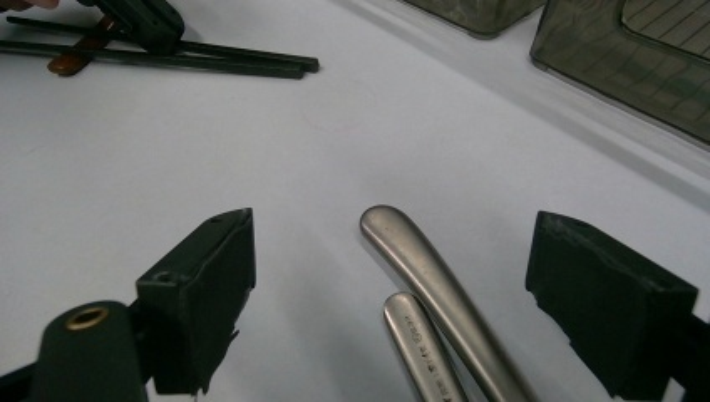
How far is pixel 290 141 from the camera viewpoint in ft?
0.572

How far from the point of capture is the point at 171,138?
7.28 inches

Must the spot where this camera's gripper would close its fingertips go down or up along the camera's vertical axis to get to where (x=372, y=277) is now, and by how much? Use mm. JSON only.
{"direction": "down", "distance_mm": 21}

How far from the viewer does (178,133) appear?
0.187 m

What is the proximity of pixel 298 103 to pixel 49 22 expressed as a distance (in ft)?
0.730

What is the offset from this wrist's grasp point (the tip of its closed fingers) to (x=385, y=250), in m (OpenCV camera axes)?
(0.002, 0.011, 0.019)

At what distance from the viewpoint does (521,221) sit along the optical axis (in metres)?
0.136

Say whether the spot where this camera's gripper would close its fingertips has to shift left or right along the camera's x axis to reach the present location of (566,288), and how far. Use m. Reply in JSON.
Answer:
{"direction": "right", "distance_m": 0.039}

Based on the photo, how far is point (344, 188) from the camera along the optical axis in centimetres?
15.4

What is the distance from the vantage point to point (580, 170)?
5.82 inches

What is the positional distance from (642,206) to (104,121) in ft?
0.843

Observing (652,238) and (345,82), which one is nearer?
(652,238)

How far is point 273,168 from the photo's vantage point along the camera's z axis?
16.5 cm

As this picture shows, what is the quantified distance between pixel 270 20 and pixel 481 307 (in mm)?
222

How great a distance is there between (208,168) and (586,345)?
15.7 cm

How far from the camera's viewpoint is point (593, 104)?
0.170 metres

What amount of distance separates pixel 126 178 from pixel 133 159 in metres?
0.012

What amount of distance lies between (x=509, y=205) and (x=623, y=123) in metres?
0.073

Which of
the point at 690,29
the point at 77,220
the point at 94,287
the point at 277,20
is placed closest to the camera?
the point at 94,287

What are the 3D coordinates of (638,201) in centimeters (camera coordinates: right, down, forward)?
(10.7, 0.0, 13.6)

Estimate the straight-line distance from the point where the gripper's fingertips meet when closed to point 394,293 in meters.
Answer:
0.028

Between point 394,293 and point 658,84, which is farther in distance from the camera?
point 658,84

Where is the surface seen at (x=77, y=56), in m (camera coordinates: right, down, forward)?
(-0.177, -0.093, 0.231)

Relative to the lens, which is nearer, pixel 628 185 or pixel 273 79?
pixel 628 185

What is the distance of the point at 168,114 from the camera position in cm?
19.6

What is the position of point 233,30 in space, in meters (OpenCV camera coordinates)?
(-0.081, -0.114, 0.242)

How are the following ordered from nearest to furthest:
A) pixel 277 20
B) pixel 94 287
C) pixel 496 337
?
pixel 496 337 < pixel 94 287 < pixel 277 20
